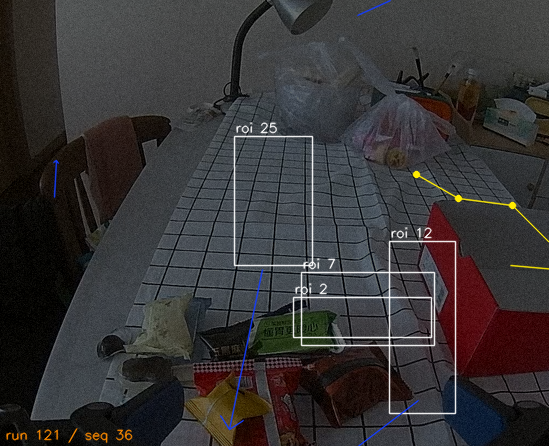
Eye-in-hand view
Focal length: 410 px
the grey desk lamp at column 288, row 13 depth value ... 89.5 centimeters
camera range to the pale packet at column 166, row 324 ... 37.8 centimeters
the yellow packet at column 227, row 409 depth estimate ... 29.9 centimeters
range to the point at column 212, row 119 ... 108.2 centimeters
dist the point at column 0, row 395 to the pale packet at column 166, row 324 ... 38.0 centimeters
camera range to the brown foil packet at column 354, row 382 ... 33.8 centimeters
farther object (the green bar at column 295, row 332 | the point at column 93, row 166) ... the point at column 93, row 166
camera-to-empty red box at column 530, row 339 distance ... 35.0 centimeters
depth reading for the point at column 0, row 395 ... 48.7 centimeters
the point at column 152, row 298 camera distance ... 48.6 centimeters
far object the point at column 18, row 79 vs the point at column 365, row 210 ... the point at column 18, row 79
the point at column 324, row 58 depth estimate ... 91.5 centimeters
